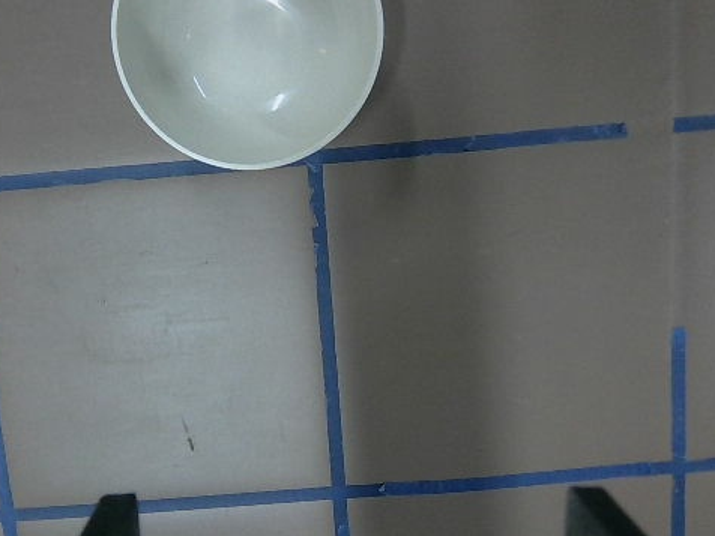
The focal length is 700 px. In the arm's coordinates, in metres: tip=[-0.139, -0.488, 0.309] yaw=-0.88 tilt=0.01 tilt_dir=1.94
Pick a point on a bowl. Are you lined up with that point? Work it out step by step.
Bowl: at (248, 20)
Going straight down, the gripper lands at: (319, 287)
Error right in the image ≈ -0.043 m
Error up in the image ≈ 0.177 m
Image right, in the arm's axes = (cos(yaw), sin(yaw)) = (cos(-0.88), sin(-0.88)) = (0.637, -0.771)
Image up, in the arm's axes = (-sin(yaw), cos(yaw)) = (0.771, 0.637)
Move = error right × image right + error up × image up = -0.043 × (0.637, -0.771) + 0.177 × (0.771, 0.637) = (0.109, 0.146) m
New position = tip + move = (-0.139, -0.488) + (0.109, 0.146) = (-0.030, -0.342) m
Distance to move = √(0.109² + 0.146²) = 0.182 m
Lined up (within 0.02 m)? 0.182 ≥ 0.02, so no
